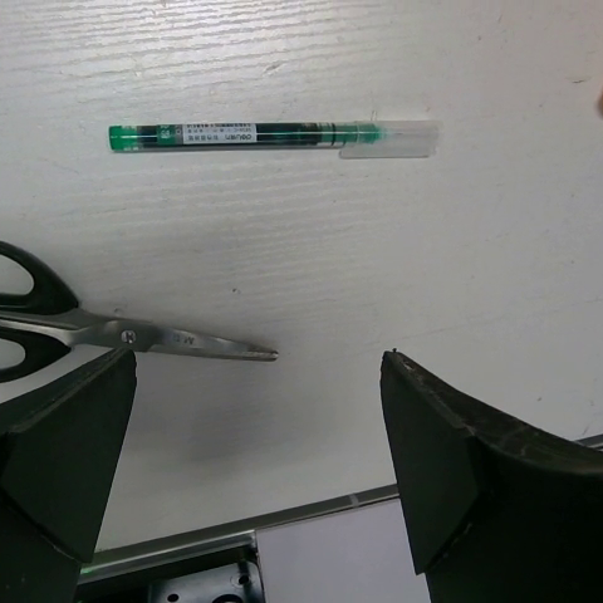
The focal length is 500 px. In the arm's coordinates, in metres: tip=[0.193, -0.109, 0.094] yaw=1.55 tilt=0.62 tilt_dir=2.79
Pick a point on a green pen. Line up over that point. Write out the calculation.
Green pen: pixel (359, 138)
Spot straight below the gripper: (222, 288)
Error right in the picture ~ 0.060 m
Error up in the picture ~ 0.066 m
Picture right, in the arm's axes = (cos(yaw), sin(yaw)) = (cos(1.55), sin(1.55)) = (0.021, 1.000)
Picture up, in the arm's axes = (-sin(yaw), cos(yaw)) = (-1.000, 0.021)
Move = error right * picture right + error up * picture up = 0.060 * (0.021, 1.000) + 0.066 * (-1.000, 0.021) = (-0.065, 0.061) m
New position = tip + move = (0.193, -0.109) + (-0.065, 0.061) = (0.128, -0.048) m
Length of the move = sqrt((-0.065)**2 + 0.061**2) = 0.089 m
Already lined up (within 0.02 m)? 0.089 >= 0.02, so no
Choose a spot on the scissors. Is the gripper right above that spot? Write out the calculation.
Scissors: pixel (44, 320)
Spot straight below the gripper: (222, 288)
Error right in the picture ~ -0.079 m
Error up in the picture ~ -0.009 m
Picture right, in the arm's axes = (cos(yaw), sin(yaw)) = (cos(1.55), sin(1.55)) = (0.021, 1.000)
Picture up, in the arm's axes = (-sin(yaw), cos(yaw)) = (-1.000, 0.021)
Move = error right * picture right + error up * picture up = -0.079 * (0.021, 1.000) + (-0.009) * (-1.000, 0.021) = (0.007, -0.079) m
New position = tip + move = (0.193, -0.109) + (0.007, -0.079) = (0.200, -0.188) m
Length of the move = sqrt(0.007**2 + (-0.079)**2) = 0.079 m
Lined up (within 0.02 m)? 0.079 >= 0.02, so no
